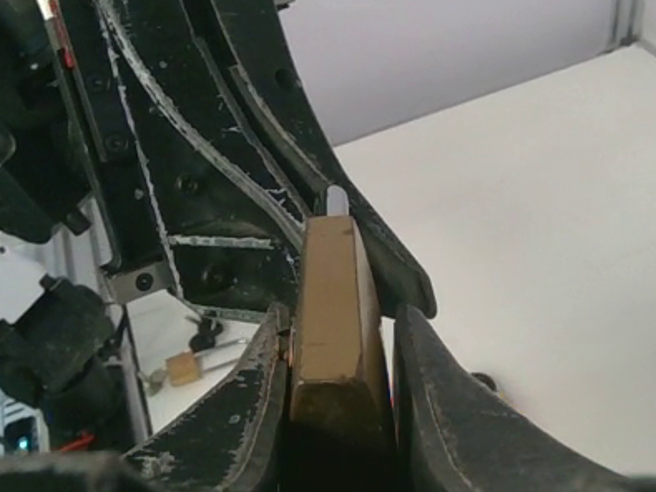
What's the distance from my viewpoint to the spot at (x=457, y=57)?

91.3 cm.

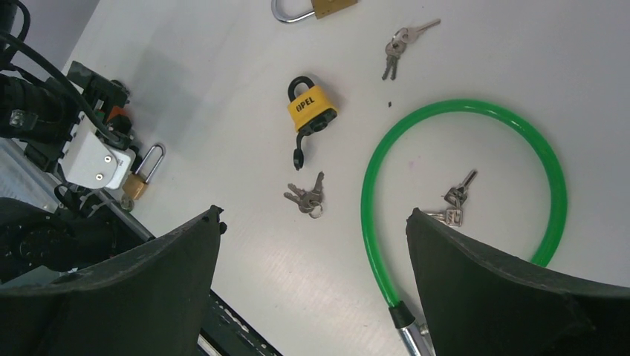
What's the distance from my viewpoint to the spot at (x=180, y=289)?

10.2 cm.

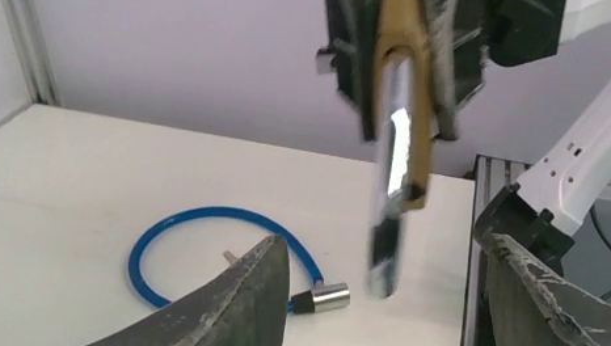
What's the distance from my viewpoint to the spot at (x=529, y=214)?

50.3 cm.

